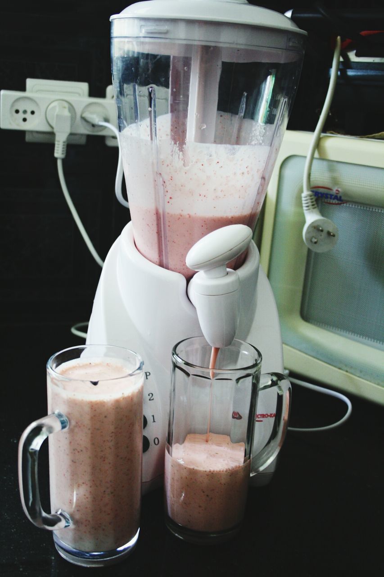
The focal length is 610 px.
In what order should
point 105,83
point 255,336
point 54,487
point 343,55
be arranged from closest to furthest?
point 54,487
point 255,336
point 343,55
point 105,83

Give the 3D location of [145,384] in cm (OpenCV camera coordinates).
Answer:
(-4, 9, 58)

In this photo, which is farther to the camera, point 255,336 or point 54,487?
point 255,336

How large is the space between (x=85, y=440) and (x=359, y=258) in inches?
17.0

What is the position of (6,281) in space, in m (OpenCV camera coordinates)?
(-0.30, -0.01, 1.00)

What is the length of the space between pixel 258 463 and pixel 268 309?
15 cm

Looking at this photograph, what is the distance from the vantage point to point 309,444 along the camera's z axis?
737 mm

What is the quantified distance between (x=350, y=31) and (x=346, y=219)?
0.22m

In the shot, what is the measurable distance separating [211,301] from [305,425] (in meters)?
0.32

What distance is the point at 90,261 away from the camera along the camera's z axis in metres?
1.03

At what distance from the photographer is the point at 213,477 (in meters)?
0.54

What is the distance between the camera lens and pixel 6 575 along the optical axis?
0.51 meters

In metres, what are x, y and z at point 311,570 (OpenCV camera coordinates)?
(0.11, 0.25, 0.54)

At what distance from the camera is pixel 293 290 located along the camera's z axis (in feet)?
2.71

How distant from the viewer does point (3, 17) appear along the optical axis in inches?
34.5

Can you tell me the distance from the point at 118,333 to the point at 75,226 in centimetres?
46

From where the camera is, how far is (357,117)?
80 cm

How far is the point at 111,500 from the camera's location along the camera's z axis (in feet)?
1.71

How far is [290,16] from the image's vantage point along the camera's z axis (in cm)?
73

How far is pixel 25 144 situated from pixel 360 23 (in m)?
0.51

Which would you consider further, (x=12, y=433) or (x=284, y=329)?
(x=284, y=329)

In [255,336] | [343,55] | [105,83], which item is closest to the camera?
[255,336]
